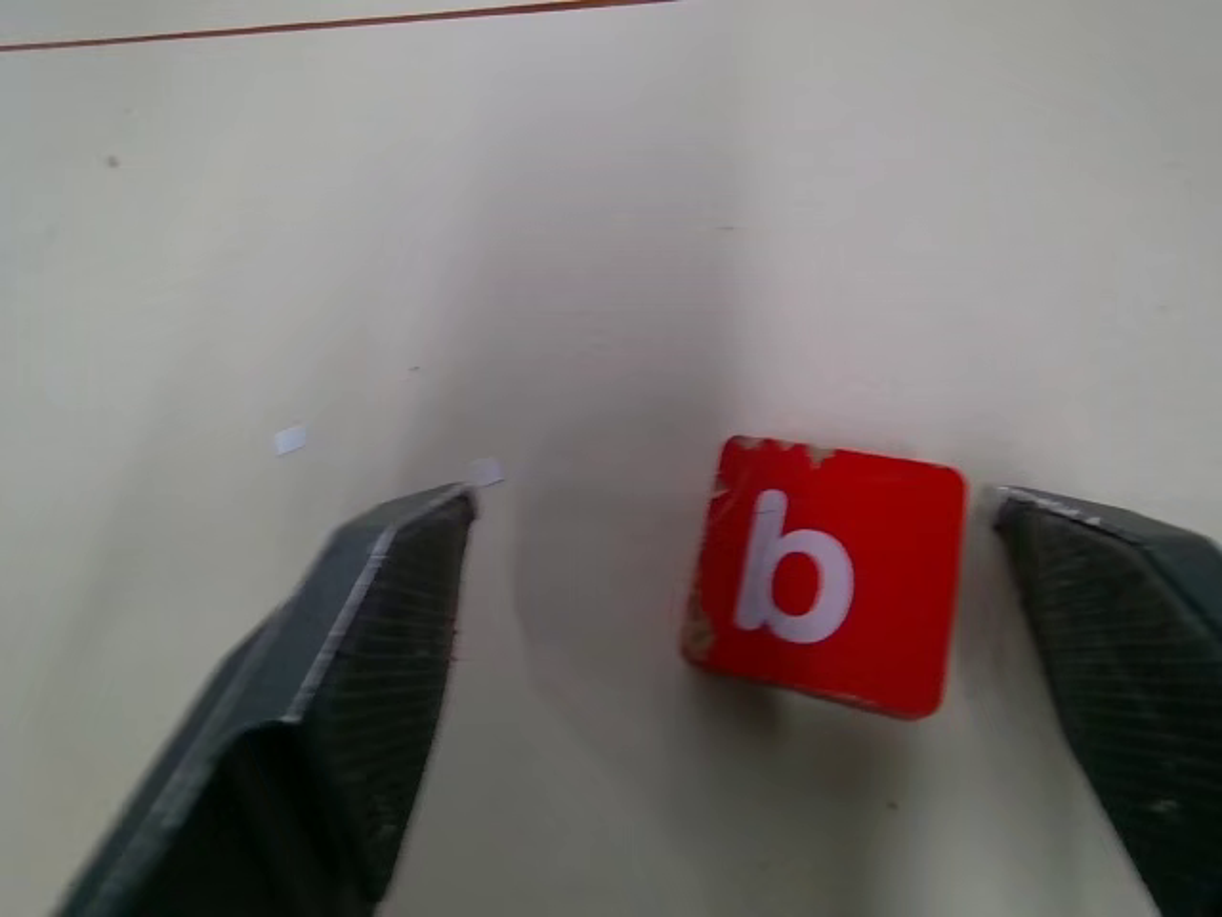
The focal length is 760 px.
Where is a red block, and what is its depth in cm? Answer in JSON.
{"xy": [829, 554], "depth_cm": 9.2}
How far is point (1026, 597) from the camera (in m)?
0.09
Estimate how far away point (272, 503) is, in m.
0.12
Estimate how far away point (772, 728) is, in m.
0.09
